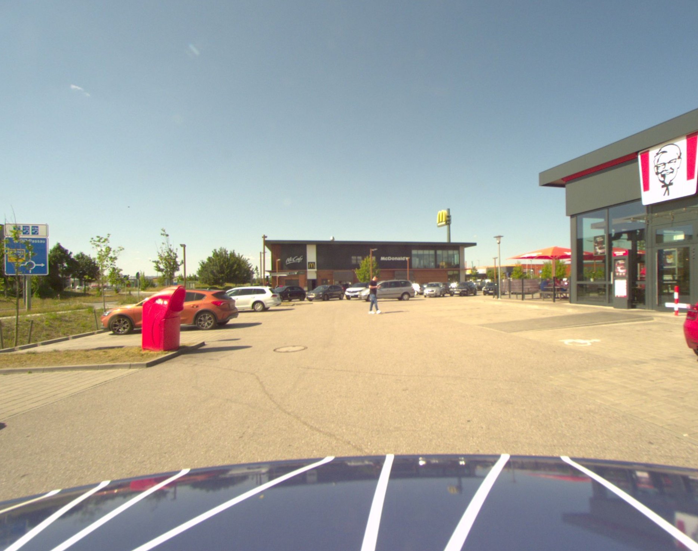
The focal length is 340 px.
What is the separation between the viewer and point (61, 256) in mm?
64959

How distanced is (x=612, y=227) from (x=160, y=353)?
15879 mm

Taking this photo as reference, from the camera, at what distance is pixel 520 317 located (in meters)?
12.4

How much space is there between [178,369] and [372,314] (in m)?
9.71

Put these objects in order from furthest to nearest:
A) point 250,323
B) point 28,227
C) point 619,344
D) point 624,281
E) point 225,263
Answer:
point 225,263, point 28,227, point 250,323, point 624,281, point 619,344

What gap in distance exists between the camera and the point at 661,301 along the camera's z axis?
10.5m

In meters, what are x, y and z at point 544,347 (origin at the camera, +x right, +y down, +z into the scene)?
(4.40, 1.62, 7.10)

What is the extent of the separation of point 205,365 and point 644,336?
34.1ft

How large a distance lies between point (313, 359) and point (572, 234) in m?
13.3

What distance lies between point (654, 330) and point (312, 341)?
9.63 m

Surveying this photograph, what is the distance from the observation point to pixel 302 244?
64.0 m

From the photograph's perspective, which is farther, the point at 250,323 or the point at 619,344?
the point at 250,323

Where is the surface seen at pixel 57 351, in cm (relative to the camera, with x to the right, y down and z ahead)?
(-807, 217, 1060)

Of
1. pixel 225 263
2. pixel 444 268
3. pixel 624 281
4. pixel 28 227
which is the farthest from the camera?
pixel 444 268

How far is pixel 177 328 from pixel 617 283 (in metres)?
14.6

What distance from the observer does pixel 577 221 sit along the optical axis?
14201mm

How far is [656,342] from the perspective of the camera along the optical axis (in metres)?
7.00

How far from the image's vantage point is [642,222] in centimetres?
1094

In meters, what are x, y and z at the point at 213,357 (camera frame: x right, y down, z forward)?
(-3.12, 1.94, 8.40)

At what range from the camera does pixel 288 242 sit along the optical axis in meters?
61.9

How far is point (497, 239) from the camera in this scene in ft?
68.9

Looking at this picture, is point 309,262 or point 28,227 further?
point 309,262

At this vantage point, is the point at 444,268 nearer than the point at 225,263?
No
